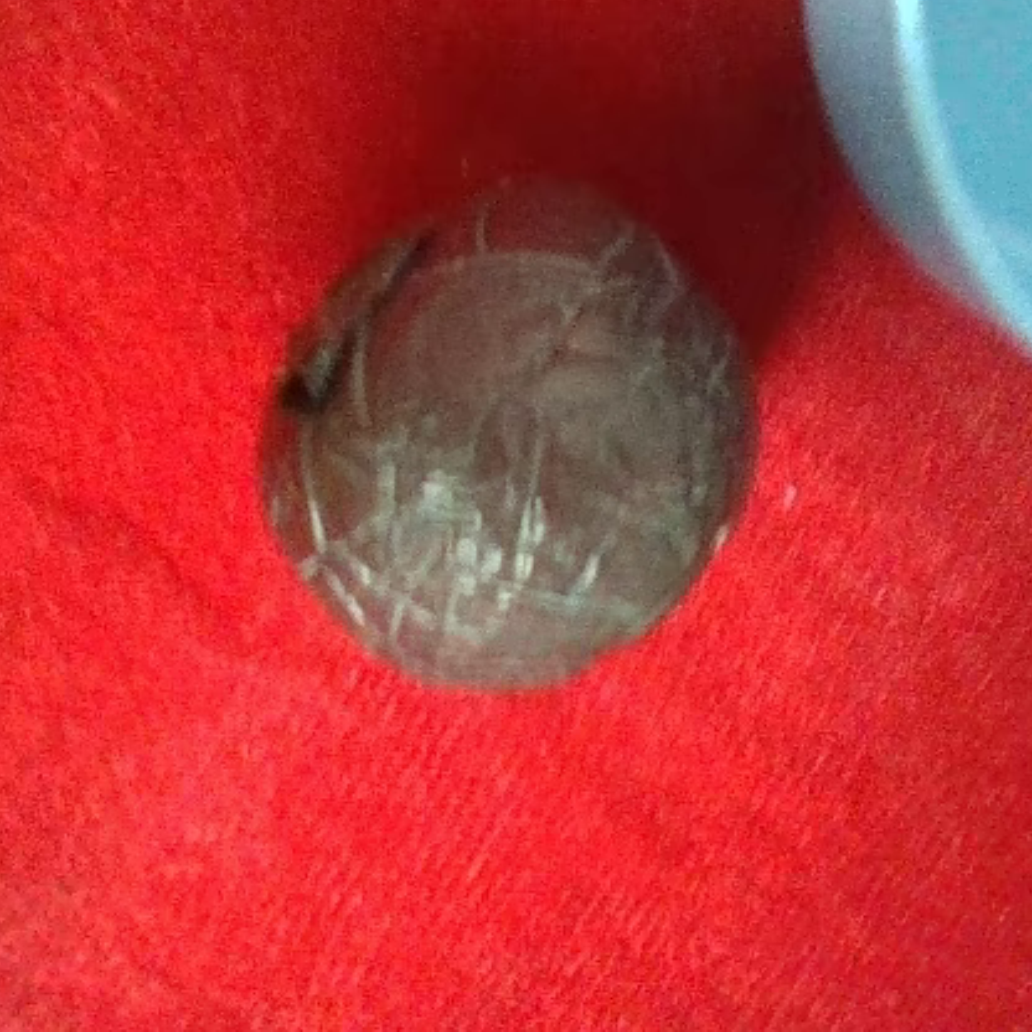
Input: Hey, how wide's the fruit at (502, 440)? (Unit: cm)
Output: 5.3
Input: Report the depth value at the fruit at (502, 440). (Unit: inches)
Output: 6.1
